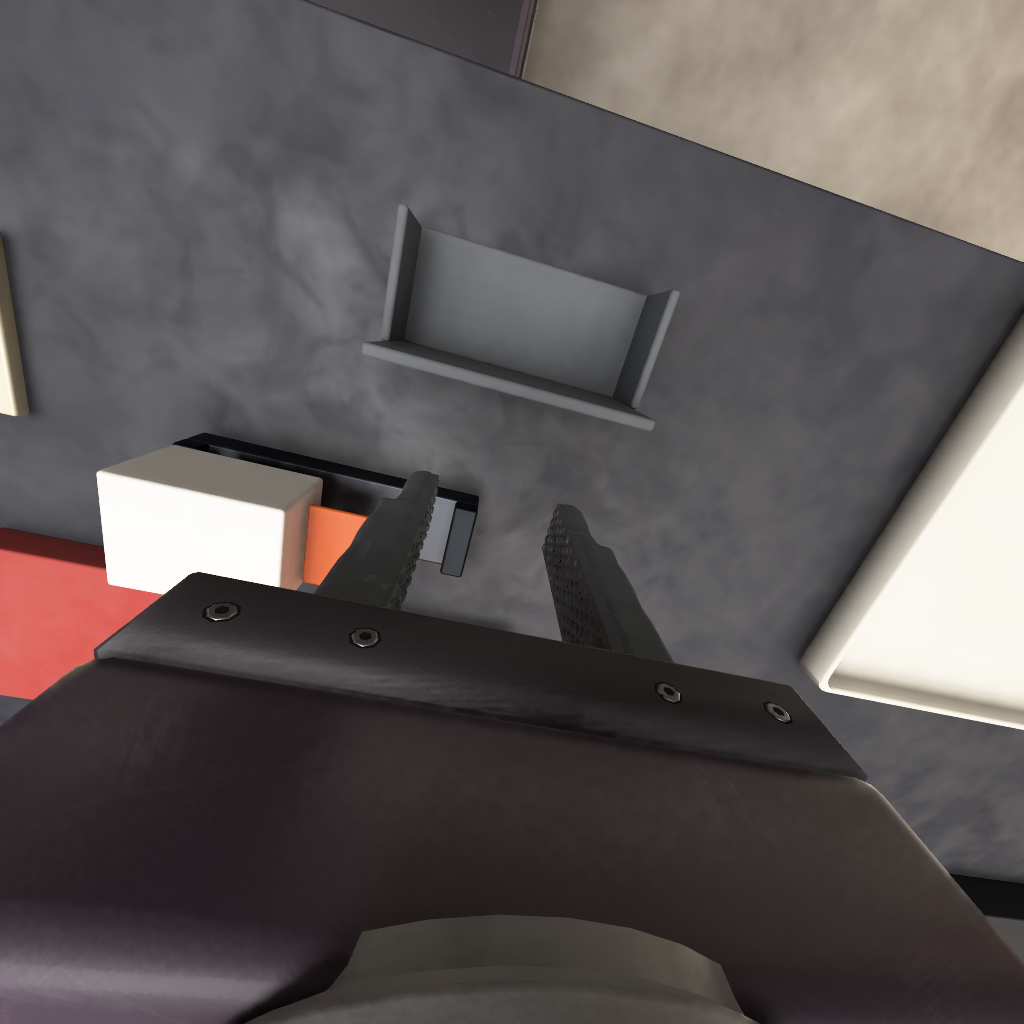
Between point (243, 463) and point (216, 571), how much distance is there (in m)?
0.060

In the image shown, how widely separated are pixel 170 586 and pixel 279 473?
74mm

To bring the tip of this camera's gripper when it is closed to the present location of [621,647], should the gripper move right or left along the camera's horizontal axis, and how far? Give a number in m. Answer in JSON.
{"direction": "right", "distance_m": 0.034}

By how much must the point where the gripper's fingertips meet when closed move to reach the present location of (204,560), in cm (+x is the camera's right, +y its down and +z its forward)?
(-13.8, 2.2, 1.9)

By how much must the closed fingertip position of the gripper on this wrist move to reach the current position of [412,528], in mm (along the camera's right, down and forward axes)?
(-21, 4, -58)

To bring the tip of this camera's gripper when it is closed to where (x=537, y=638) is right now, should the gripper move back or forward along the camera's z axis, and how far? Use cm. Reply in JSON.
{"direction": "back", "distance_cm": 10.9}

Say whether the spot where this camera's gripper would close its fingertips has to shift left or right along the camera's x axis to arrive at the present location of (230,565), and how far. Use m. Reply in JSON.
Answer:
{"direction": "left", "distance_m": 0.127}

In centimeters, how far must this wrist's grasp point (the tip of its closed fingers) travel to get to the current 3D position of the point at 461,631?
11.5

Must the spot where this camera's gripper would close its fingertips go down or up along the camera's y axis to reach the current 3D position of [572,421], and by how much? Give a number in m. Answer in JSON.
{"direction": "up", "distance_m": 0.060}

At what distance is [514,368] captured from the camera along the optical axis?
0.848 feet

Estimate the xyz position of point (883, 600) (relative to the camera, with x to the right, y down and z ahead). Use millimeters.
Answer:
(290, 69, 334)

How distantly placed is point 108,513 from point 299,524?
7.8 cm

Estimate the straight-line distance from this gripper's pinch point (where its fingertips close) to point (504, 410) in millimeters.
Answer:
110

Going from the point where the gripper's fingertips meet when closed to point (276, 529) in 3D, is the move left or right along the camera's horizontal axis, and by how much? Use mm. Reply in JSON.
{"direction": "left", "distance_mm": 101}

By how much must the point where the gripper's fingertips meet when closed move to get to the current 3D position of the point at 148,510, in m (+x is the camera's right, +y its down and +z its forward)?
(-0.156, -0.002, 0.008)

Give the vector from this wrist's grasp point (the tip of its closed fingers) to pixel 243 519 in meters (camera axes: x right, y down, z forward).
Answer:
(-0.115, 0.003, 0.011)

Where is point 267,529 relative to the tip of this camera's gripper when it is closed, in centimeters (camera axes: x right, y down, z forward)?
(-10.6, 0.7, 1.4)

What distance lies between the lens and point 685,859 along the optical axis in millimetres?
46

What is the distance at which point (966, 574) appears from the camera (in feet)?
1.075

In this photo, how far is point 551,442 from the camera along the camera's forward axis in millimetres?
283
